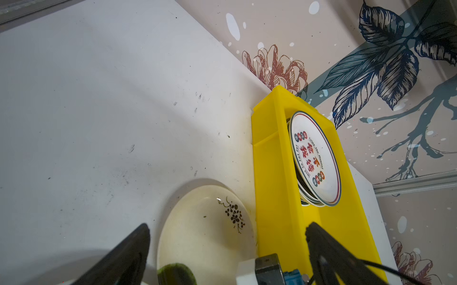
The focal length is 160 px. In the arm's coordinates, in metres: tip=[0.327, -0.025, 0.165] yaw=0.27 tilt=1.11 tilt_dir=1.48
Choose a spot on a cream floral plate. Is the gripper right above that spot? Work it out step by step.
Cream floral plate: at (205, 234)
Going straight down, the gripper lands at: (159, 236)
Error right in the image ~ 0.068 m
Error up in the image ~ 0.003 m
Image right, in the arm's axes = (cos(yaw), sin(yaw)) = (cos(0.27), sin(0.27)) = (0.964, 0.267)
Image up, in the arm's axes = (-sin(yaw), cos(yaw)) = (-0.267, 0.964)
Move = error right * image right + error up * image up = 0.068 * (0.964, 0.267) + 0.003 * (-0.267, 0.964) = (0.065, 0.021) m
New position = tip + move = (0.327, -0.025) + (0.065, 0.021) = (0.392, -0.004) m
Length of the move = sqrt(0.065**2 + 0.021**2) = 0.068 m
Lined up (within 0.02 m)? 0.068 >= 0.02, so no
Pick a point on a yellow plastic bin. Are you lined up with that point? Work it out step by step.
Yellow plastic bin: at (274, 172)
Going straight down, the gripper lands at: (159, 236)
Error right in the image ~ 0.173 m
Error up in the image ~ 0.094 m
Image right, in the arm's axes = (cos(yaw), sin(yaw)) = (cos(0.27), sin(0.27)) = (0.964, 0.267)
Image up, in the arm's axes = (-sin(yaw), cos(yaw)) = (-0.267, 0.964)
Move = error right * image right + error up * image up = 0.173 * (0.964, 0.267) + 0.094 * (-0.267, 0.964) = (0.142, 0.137) m
New position = tip + move = (0.327, -0.025) + (0.142, 0.137) = (0.469, 0.112) m
Length of the move = sqrt(0.142**2 + 0.137**2) = 0.197 m
Lined up (within 0.02 m)? 0.197 >= 0.02, so no
